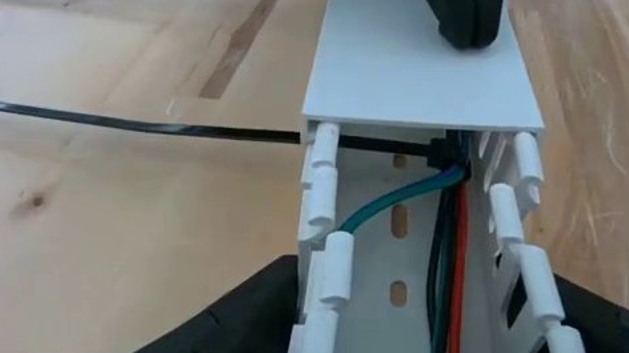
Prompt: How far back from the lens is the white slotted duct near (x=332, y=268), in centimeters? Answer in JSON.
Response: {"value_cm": 7.5}

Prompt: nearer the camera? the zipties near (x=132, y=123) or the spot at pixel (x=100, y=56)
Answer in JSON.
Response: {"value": "zipties near (x=132, y=123)"}

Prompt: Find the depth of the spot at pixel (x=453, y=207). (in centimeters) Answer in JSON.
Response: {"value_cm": 12.1}

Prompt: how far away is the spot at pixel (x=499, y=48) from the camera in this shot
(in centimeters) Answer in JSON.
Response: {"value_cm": 12.3}

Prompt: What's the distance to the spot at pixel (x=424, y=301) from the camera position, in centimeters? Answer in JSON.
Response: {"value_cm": 11.0}

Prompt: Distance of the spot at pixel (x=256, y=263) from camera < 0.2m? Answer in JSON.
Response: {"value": true}

